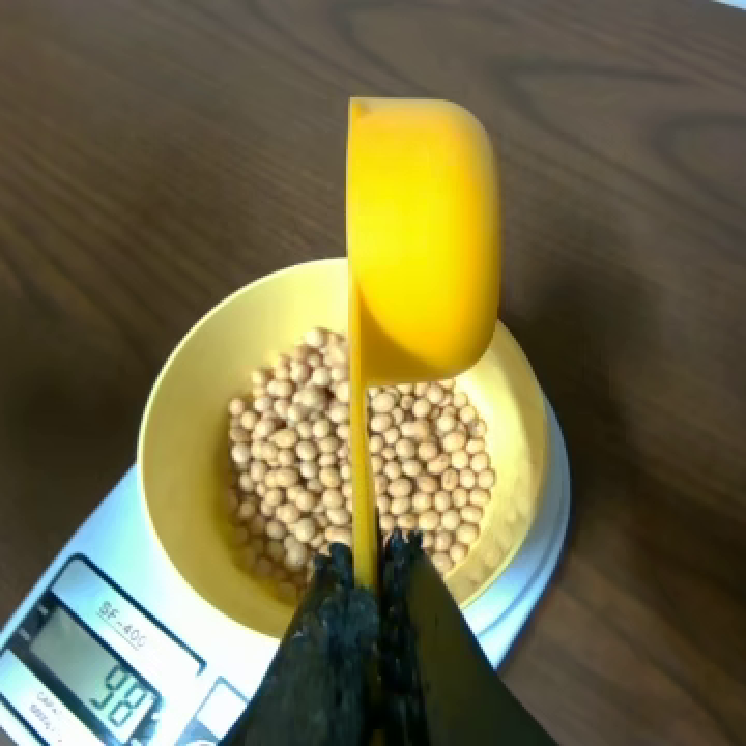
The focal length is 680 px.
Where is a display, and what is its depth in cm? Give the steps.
Location: (100, 680)
Edge pixels: (73, 692), (111, 654)
Size in pixels = sqrt((111 - 73)^2 + (692 - 654)^2) = 54 px
Physical size: about 1.8 cm
Distance = focal length * physical size / size in pixels = 680 * 1.8 / 54 = 22.7 cm
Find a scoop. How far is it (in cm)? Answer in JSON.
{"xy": [409, 297], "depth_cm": 12.0}
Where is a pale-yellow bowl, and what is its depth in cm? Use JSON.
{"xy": [293, 301], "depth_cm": 22.6}
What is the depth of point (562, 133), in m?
0.343
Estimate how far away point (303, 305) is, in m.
0.228
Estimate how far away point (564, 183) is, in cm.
32.9
